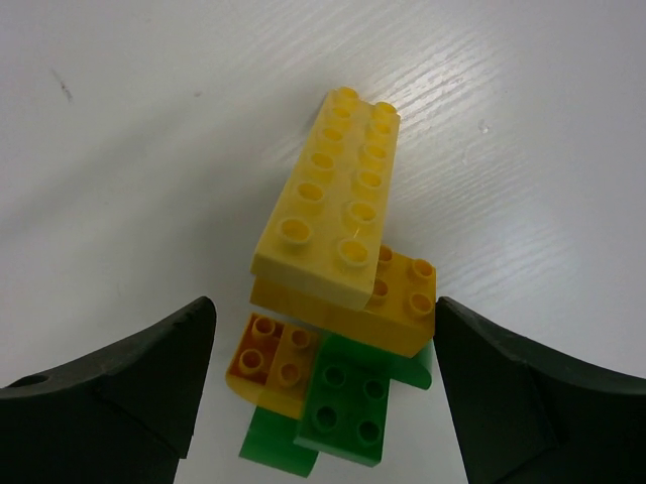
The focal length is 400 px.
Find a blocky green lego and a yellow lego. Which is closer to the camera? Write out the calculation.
Blocky green lego: at (267, 446), depth ≈ 15.6 cm
Yellow lego: at (319, 242), depth ≈ 10.4 cm
Compare the depths: 10.4 < 15.6
Answer: yellow lego
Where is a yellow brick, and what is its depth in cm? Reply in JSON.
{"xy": [396, 323], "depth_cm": 12.5}
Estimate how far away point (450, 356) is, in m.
0.127
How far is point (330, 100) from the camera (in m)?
0.152
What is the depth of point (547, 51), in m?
0.162
